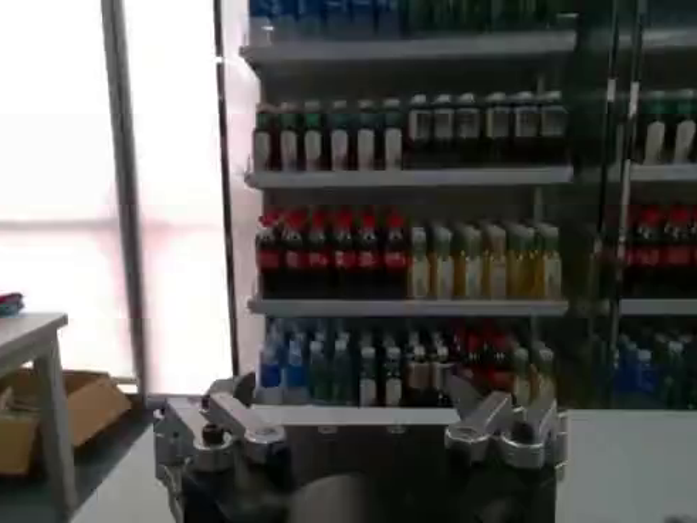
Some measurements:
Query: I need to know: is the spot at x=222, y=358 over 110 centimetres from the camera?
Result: Yes.
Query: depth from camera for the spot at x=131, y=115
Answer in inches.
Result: 75.0 inches, roughly.
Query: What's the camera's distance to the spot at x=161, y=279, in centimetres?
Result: Around 201.3 centimetres.
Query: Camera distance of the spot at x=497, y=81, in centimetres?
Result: Maybe 156.8 centimetres.
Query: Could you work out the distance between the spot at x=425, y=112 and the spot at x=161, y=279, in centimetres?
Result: It's about 134.8 centimetres.
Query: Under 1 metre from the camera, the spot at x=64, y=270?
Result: No.
